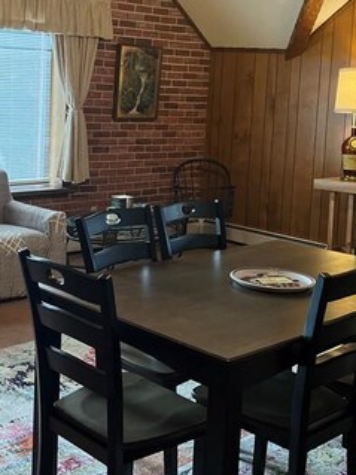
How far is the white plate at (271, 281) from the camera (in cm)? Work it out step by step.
Endpoints: (231, 280), (315, 280)
Actual span ≈ 29.8 cm
Apparent span = 315 - 231 = 84 px
Focal length ≈ 740 px
Depth = focal length · actual span / apparent span = 740 · 29.8 / 84 = 262.5 cm
